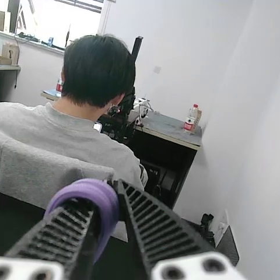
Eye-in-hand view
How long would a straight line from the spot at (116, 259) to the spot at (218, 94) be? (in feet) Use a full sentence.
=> Measured point to point, the spot at (116, 259) and the spot at (218, 94) are 4.9 feet apart.
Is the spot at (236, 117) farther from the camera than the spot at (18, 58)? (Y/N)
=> N
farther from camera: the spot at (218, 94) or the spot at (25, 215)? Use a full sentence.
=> Depth comparison of the spot at (218, 94) and the spot at (25, 215): the farther is the spot at (218, 94).
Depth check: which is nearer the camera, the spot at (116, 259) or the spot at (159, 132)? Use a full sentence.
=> In the comparison between the spot at (116, 259) and the spot at (159, 132), the closer to the camera is the spot at (116, 259).
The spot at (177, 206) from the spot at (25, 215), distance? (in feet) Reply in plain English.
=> Straight-line distance, the spot at (177, 206) to the spot at (25, 215): 5.0 feet.
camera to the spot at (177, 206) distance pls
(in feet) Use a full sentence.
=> The spot at (177, 206) sits 6.5 feet from the camera.
